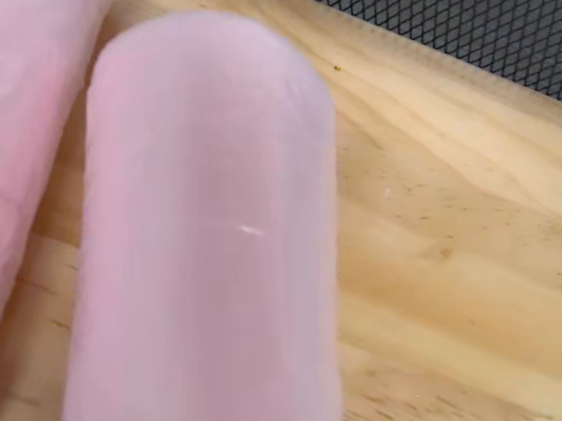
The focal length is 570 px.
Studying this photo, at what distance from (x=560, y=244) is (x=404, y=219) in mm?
51

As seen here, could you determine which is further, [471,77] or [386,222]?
[471,77]

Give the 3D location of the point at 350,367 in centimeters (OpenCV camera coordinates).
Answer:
(1.6, 3.6, 14.1)

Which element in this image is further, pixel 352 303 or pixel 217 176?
pixel 352 303

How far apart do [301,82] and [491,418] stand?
0.096 metres

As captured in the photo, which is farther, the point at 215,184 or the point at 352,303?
the point at 352,303

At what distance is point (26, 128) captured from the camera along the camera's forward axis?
0.099m

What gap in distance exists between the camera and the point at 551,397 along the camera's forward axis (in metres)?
0.159

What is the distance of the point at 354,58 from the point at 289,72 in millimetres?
93

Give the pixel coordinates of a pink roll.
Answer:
(202,355)

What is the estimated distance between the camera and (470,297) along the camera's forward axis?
16.4cm

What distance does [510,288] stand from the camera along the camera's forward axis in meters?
0.170

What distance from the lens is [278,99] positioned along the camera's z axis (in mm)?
99

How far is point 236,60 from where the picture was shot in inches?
3.80

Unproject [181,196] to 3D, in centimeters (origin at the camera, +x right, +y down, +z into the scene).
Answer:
(-1.5, -0.2, 8.6)

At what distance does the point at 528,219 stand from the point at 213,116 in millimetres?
126

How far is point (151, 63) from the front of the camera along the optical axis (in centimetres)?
9.3

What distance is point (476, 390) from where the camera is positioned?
15.2 cm
